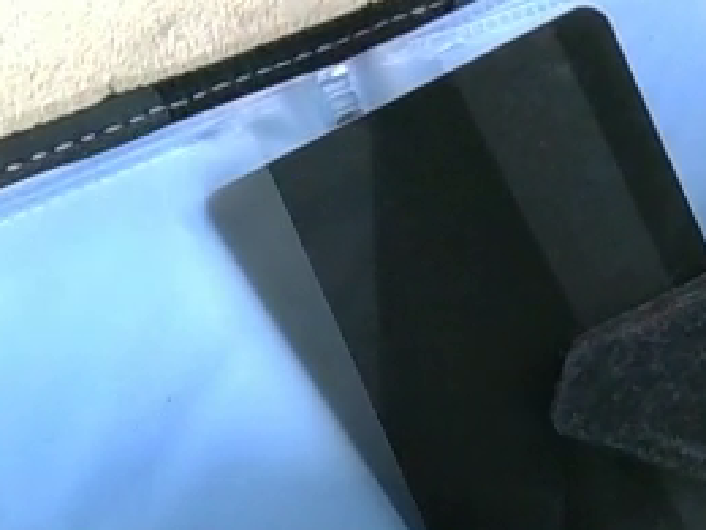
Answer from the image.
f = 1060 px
### Let me know the depth of the card holder seen at column 12, row 422. Answer in centimetres. No need to be exact. Tell me briefly.
13 cm or so.

### Let me know the depth of the black credit card seen at column 500, row 259. Answer in centimetres. No need to be exact. Tell me briefly.
13 cm or so.

### Let me know the depth of the point at column 617, row 409. Answer in centimetres. No need to be exact. Tell me briefly.
13 cm or so.

### Let me know the depth of the point at column 297, row 36. Answer in centimetres. No need to be exact. Tell me briefly.
15 cm or so.

### Let me know the depth of the point at column 221, row 9. Answer in centimetres. No need to be exact. Tell me briefly.
15 cm or so.

### Let me know the depth of the point at column 215, row 118. Answer in centimetres. No need to be exact. Tell me briefly.
14 cm or so.

### So how far away from us is the point at column 66, row 148 in this picture, in centimetres? No need to be exact. Tell me briefly.
That's 14 cm.

### Tell me the distance from the viewpoint to the point at column 240, row 324. Answer in centimetres. No need to be exact. Tell me briefly.
That's 14 cm.

